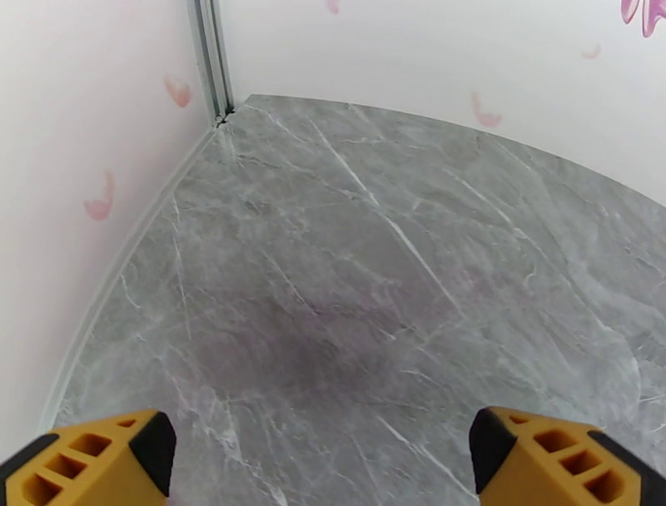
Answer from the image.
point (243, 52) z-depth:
44.0 cm
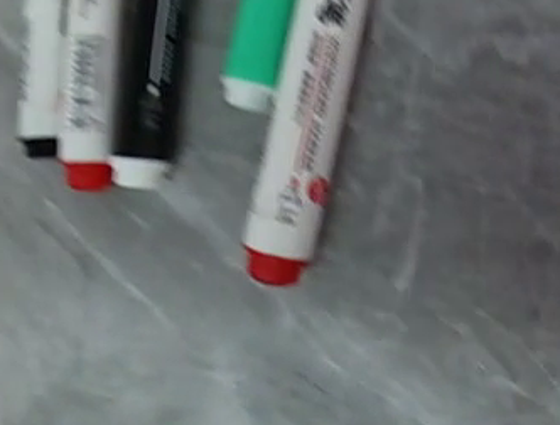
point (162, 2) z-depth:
17.4 cm
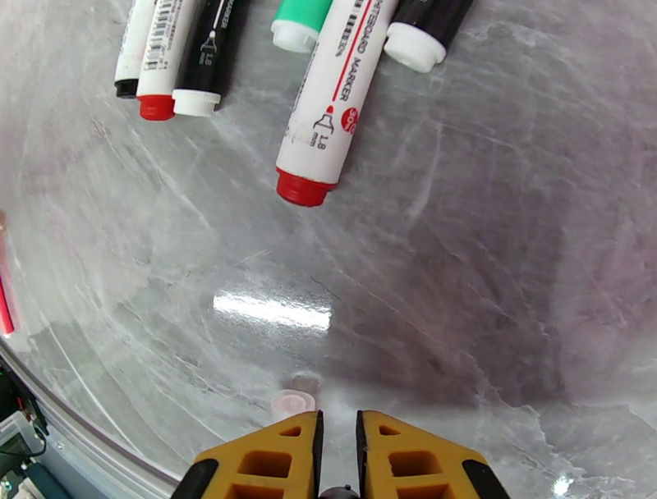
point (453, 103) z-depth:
8.1 cm
